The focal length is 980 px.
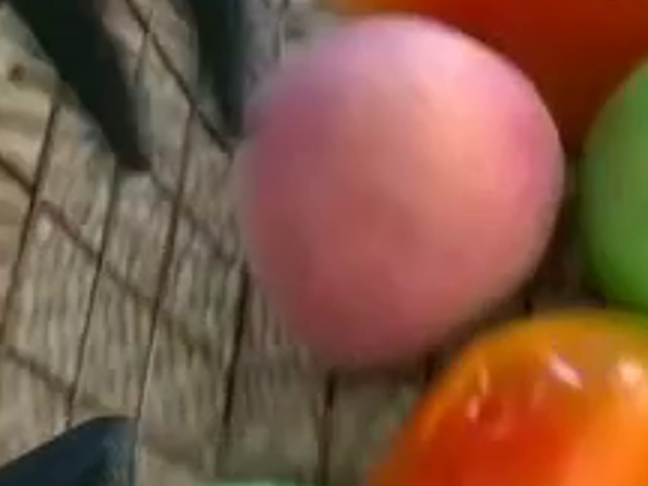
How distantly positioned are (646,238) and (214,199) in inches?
5.09

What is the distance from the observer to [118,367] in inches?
10.42

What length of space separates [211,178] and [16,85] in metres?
0.07

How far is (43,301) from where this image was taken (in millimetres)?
275

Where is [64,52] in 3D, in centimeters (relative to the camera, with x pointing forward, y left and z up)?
(12.7, 3.3, 2.4)

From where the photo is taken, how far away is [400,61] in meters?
0.19

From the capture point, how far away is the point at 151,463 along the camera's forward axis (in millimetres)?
252

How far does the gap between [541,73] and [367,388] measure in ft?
0.30

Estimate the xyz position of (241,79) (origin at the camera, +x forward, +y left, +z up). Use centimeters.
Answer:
(13.0, 1.1, 2.1)

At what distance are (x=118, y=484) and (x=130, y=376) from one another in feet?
0.55

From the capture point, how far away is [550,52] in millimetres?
225

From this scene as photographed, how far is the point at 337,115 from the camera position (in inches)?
7.47

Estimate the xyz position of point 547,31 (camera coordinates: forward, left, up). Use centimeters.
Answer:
(22.2, -5.1, 4.8)

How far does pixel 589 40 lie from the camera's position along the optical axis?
222mm

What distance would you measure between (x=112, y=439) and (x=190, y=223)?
0.19 metres

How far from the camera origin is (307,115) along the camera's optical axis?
0.632ft

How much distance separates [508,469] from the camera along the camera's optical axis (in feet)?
0.60
